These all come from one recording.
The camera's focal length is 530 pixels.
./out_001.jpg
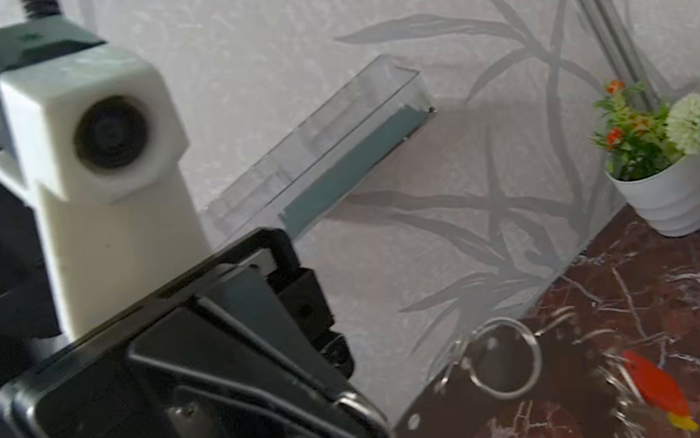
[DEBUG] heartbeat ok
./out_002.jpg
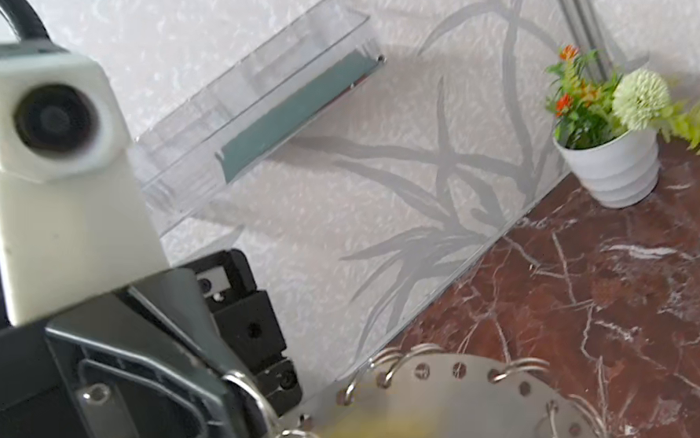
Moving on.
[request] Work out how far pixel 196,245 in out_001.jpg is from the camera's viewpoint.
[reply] 20.9 cm.
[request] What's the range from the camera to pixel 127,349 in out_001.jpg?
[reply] 17.2 cm.
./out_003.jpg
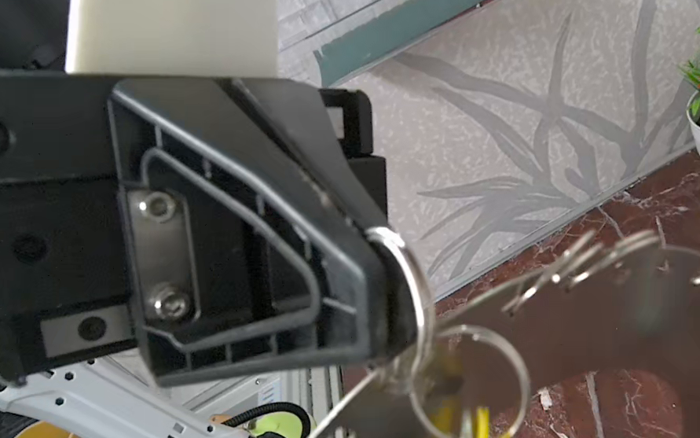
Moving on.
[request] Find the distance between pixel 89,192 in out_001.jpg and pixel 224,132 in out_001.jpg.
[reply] 58.1 cm.
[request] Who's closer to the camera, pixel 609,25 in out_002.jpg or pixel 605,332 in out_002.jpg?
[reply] Pixel 605,332 in out_002.jpg.
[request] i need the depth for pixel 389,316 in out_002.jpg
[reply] 91.1 cm.
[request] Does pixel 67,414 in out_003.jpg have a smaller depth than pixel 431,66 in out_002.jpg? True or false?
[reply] True.
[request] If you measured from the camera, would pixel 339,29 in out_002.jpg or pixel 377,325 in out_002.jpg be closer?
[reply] Pixel 339,29 in out_002.jpg.
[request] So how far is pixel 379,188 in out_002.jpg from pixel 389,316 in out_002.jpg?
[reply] 21.6 cm.
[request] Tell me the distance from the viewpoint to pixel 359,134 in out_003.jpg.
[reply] 17.5 cm.
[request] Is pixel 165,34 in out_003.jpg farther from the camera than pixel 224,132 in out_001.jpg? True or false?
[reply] False.
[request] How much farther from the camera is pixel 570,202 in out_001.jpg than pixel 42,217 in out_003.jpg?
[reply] 71.5 cm.
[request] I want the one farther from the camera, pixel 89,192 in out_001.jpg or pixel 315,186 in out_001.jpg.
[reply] Pixel 315,186 in out_001.jpg.
